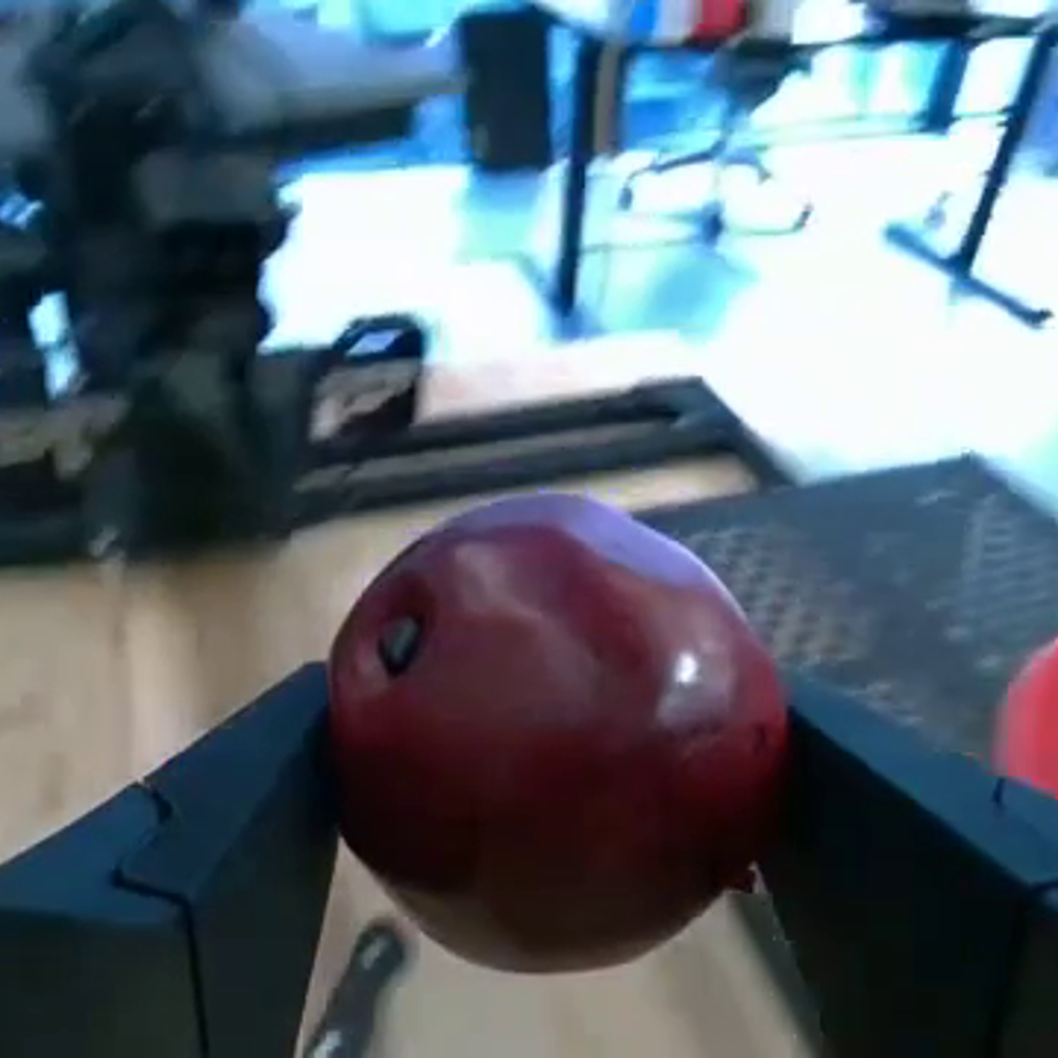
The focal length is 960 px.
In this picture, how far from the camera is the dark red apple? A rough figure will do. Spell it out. eighty-three millimetres
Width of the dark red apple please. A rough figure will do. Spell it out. forty-three millimetres
